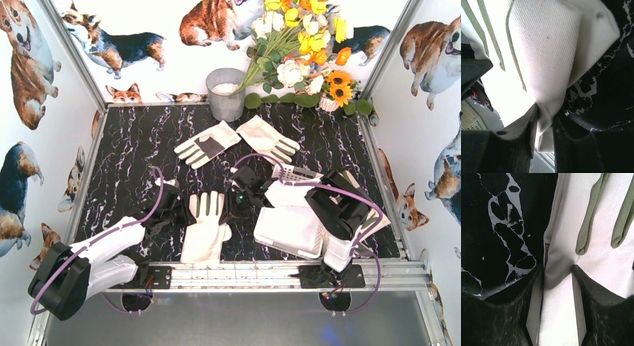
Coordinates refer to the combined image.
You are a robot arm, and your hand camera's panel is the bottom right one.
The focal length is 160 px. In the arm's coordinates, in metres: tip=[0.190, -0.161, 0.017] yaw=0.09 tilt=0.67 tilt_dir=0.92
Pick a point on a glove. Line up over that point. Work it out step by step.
Glove: pixel (624, 199)
Going straight down, the gripper lands at: (557, 267)
Error right in the picture ≈ 0.054 m
Error up in the picture ≈ 0.059 m
Picture right, in the arm's axes = (cos(yaw), sin(yaw)) = (cos(0.09), sin(0.09)) = (0.996, 0.090)
Picture up, in the arm's axes = (-sin(yaw), cos(yaw)) = (-0.090, 0.996)
Move = error right * picture right + error up * picture up = 0.054 * (0.996, 0.090) + 0.059 * (-0.090, 0.996) = (0.048, 0.064) m
Target = tip + move = (0.190, -0.161) + (0.048, 0.064) = (0.238, -0.097) m
Length of the move = sqrt(0.048^2 + 0.064^2) = 0.080 m
Lined up to begin with (within 0.02 m)? 0.080 >= 0.02, so no
